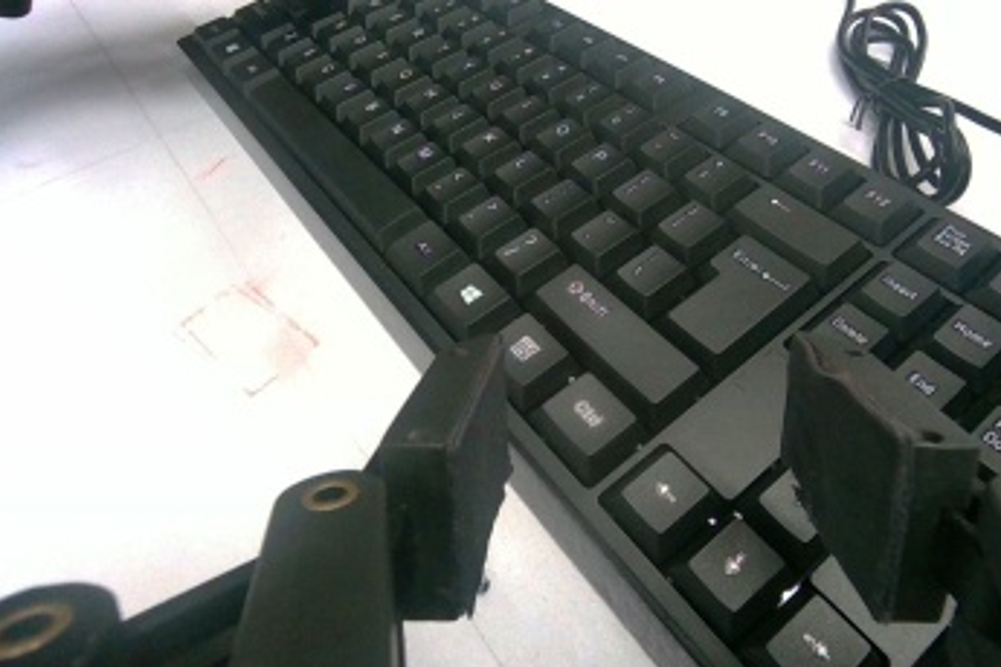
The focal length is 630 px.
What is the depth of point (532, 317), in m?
0.156
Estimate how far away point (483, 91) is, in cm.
21.6
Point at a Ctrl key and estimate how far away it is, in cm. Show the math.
Pixel: (584, 424)
Edges: (558, 392), (619, 462)
Size in the image = sqrt((619 - 558)^2 + (462 - 392)^2) = 93 px
Real size: about 2.1 cm
Distance = focal length * real size / size in the image = 630 * 2.1 / 93 = 14.2 cm
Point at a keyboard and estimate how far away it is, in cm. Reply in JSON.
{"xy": [573, 207], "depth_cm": 17.7}
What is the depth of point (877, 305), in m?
0.147
